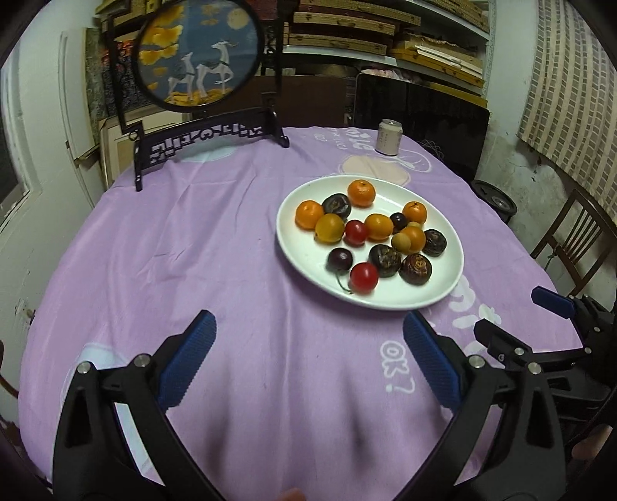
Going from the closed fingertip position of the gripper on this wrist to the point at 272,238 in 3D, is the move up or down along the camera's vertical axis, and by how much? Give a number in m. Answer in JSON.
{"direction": "up", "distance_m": 0.043}

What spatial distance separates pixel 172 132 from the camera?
44.1cm

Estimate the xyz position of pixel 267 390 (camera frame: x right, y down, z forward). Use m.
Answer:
(-0.036, 0.126, 0.175)

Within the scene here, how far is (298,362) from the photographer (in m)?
0.20

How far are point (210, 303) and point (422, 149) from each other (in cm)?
71.1

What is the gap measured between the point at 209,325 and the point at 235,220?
0.810ft

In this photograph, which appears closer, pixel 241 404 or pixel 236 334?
pixel 241 404

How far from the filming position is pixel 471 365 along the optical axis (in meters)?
0.06

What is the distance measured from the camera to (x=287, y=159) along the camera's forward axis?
1.664 ft

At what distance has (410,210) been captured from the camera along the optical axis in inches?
12.87

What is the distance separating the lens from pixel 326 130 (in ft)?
2.23

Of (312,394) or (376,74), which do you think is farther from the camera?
(376,74)

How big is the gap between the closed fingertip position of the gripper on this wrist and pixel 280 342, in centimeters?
10.2

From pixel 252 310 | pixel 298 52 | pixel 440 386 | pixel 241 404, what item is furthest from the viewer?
pixel 298 52

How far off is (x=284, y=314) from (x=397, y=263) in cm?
14.2

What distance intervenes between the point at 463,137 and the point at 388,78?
0.64 meters

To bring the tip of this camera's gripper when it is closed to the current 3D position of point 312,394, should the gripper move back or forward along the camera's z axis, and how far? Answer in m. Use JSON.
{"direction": "forward", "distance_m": 0.047}

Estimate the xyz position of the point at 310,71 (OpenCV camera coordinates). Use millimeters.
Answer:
(11, -941, 1041)

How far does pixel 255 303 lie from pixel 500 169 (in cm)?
176.6

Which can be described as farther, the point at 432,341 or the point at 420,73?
the point at 420,73

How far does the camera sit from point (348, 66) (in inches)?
41.97

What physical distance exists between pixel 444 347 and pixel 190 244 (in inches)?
11.97

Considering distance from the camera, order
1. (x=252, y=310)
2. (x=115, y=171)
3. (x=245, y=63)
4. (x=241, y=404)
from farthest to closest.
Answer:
(x=115, y=171) → (x=245, y=63) → (x=252, y=310) → (x=241, y=404)

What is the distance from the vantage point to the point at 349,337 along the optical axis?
0.22 metres

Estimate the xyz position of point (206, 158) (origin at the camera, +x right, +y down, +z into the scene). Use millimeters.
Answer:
(-246, -206, 506)

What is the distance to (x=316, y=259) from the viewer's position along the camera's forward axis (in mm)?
284

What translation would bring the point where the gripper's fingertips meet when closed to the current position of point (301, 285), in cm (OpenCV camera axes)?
(-0.7, 1.0, 13.2)
